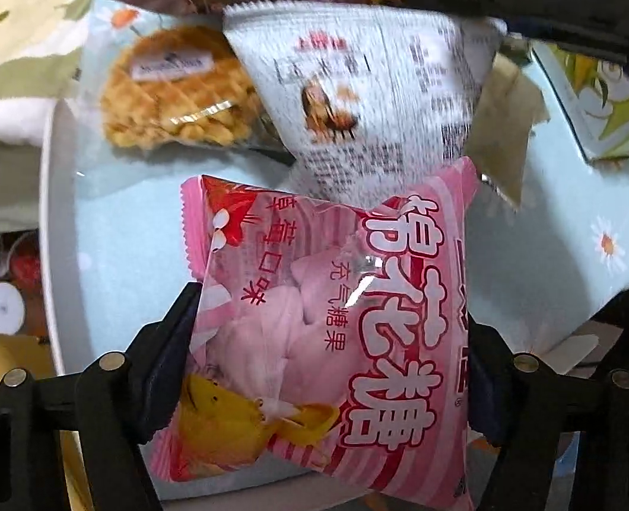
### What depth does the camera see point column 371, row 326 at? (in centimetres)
8.1

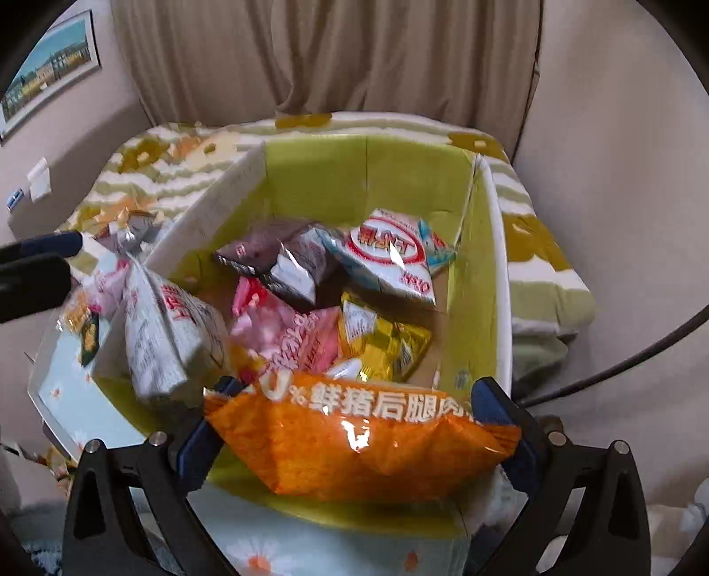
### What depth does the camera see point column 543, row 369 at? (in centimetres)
68.1

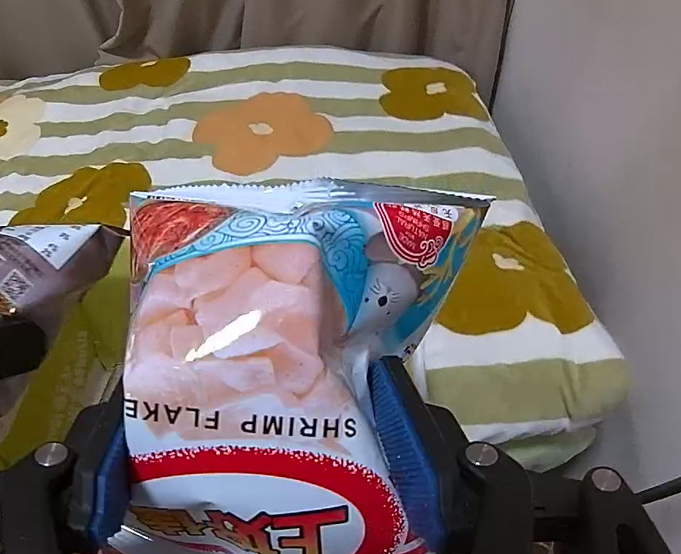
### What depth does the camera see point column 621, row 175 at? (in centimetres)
68.0

